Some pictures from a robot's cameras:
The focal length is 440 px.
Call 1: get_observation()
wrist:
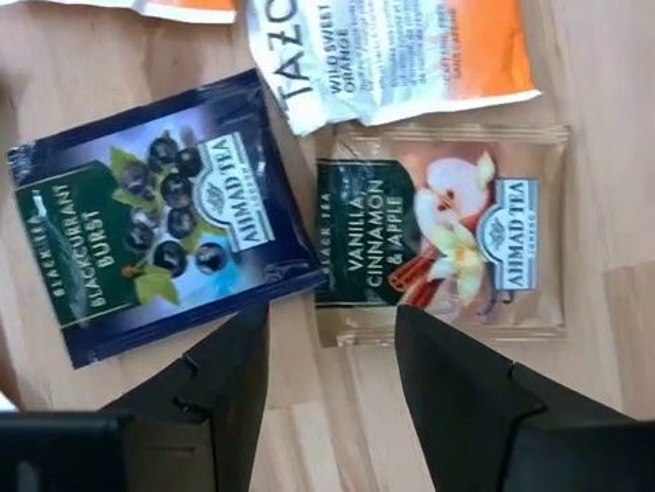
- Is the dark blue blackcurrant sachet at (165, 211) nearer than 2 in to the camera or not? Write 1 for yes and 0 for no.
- 0
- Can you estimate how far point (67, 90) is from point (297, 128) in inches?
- The segment joining point (297, 128) and point (67, 90) has a length of 2.6 in.
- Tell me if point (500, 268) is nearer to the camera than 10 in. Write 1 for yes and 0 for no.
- 1
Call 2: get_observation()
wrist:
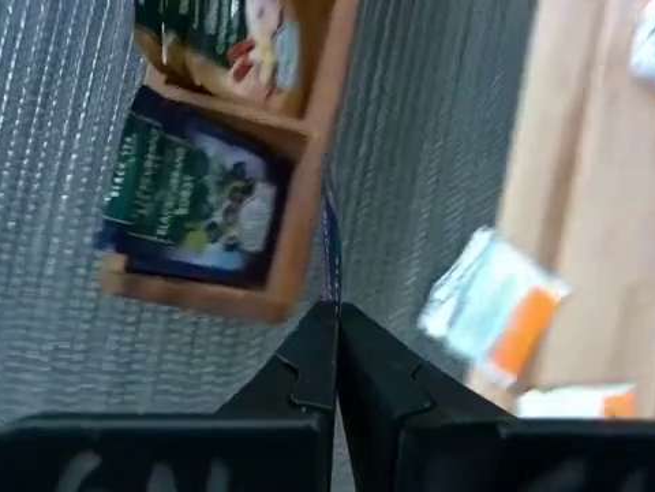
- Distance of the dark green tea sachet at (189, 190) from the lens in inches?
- Measured from the camera, the dark green tea sachet at (189, 190) is 6.9 in away.
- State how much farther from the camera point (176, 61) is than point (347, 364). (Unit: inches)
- The additional distance from the camera to point (176, 61), beyond point (347, 364), is 3.2 in.
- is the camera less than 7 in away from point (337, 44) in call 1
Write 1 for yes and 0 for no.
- 1
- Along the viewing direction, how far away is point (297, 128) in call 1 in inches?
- Point (297, 128) in call 1 sits 5.0 in from the camera.
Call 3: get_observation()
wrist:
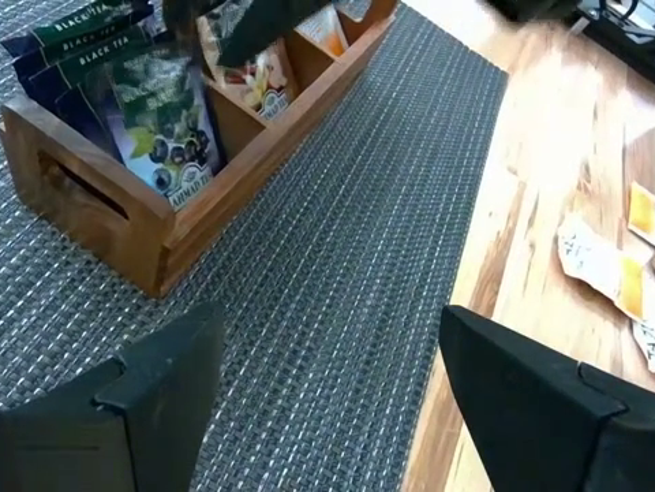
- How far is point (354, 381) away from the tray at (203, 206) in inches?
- The direct distance between point (354, 381) and the tray at (203, 206) works out to 4.3 in.
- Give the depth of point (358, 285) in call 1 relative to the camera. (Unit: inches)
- The range from the camera to point (358, 285) in call 1 is 5.2 in.
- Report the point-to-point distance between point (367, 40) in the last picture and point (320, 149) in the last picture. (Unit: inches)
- The actual distance between point (367, 40) in the last picture and point (320, 149) in the last picture is close to 2.9 in.
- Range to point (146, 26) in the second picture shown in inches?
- The image puts point (146, 26) in the second picture shown at a depth of 6.2 in.
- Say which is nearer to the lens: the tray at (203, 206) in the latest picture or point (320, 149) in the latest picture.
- Of the tray at (203, 206) in the latest picture and point (320, 149) in the latest picture, nearest the camera position is the tray at (203, 206) in the latest picture.
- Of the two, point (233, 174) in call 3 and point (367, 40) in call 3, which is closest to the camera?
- In the depth comparison of point (233, 174) in call 3 and point (367, 40) in call 3, the closer one is point (233, 174) in call 3.
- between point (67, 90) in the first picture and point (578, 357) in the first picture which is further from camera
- Of point (67, 90) in the first picture and point (578, 357) in the first picture, the camera is farther from point (578, 357) in the first picture.
